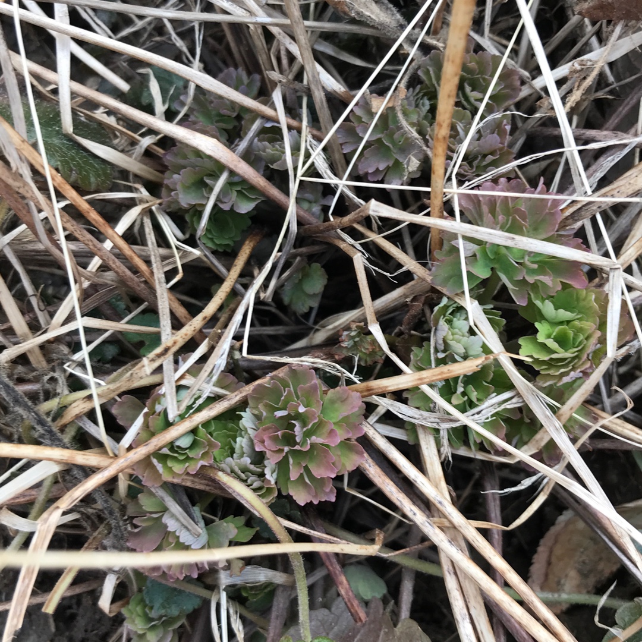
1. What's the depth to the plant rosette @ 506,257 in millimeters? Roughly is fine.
234
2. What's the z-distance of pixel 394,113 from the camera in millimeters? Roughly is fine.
252
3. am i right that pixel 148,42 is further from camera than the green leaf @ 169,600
yes
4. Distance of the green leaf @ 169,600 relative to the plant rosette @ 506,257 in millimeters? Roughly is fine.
150
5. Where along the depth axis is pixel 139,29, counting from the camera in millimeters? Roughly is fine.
288
